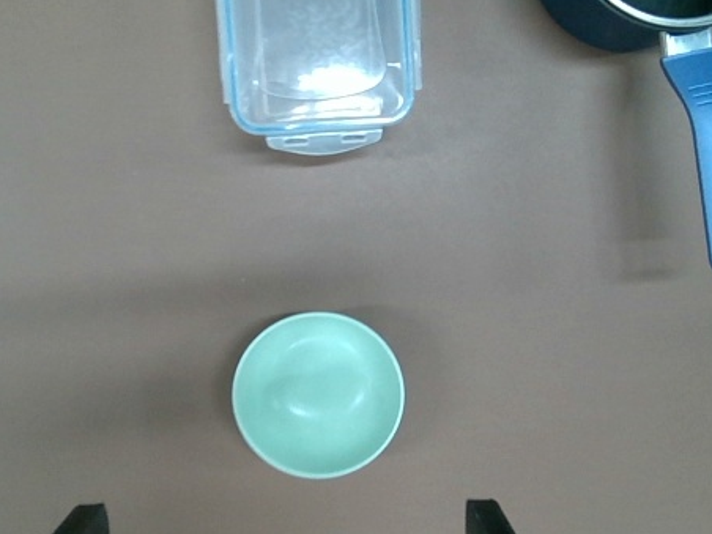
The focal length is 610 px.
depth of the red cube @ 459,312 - not found
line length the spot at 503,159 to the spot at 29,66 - 15 in
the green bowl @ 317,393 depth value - 20 in
